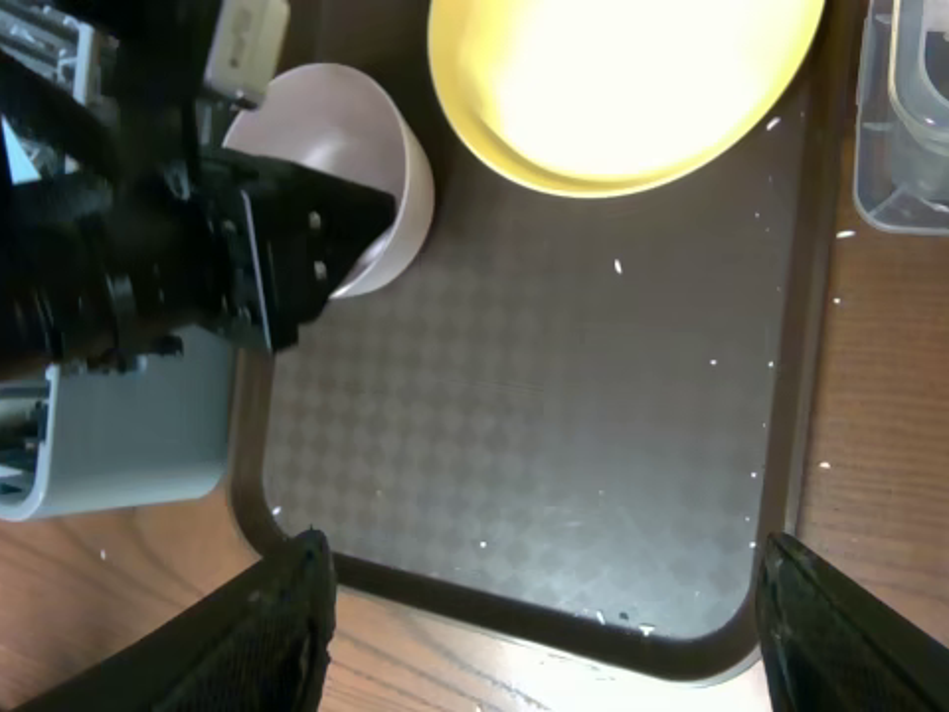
Lateral offset, tool tip to the white bowl at (x=327, y=125), in meters?
Answer:
Probably 0.120 meters left.
Is the round pale-yellow plate at (x=603, y=91) to your left, gripper-wise? Reply YES or NO.
Answer:
NO
Is the separation between the black tray at (x=532, y=495) and the tool tip below 0.09 meters? Reply YES or NO.
Answer:
NO
